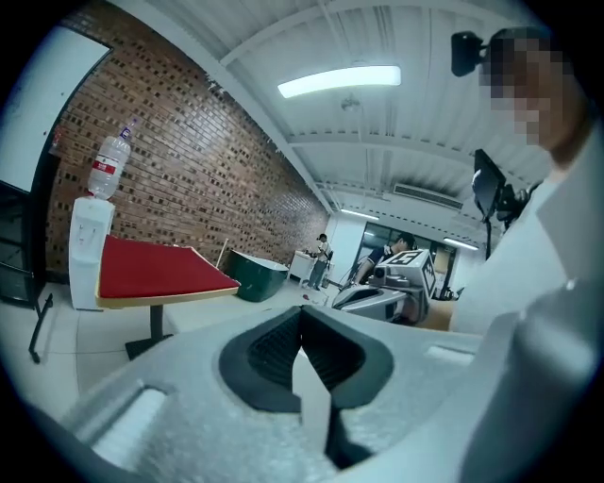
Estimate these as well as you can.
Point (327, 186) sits 141 in from the camera.
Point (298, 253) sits 153 in from the camera.
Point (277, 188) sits 101 in from the camera.
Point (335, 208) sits 200 in from the camera.
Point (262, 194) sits 90 in from the camera.
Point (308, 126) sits 82 in from the camera.
